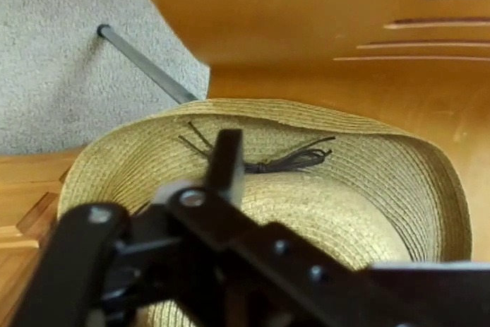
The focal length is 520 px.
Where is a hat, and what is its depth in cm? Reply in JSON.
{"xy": [372, 213], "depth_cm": 33.1}
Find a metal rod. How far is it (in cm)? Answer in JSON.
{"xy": [164, 80], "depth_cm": 51.6}
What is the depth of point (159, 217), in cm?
11.4
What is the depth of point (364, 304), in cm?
7.5
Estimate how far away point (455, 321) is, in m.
0.08
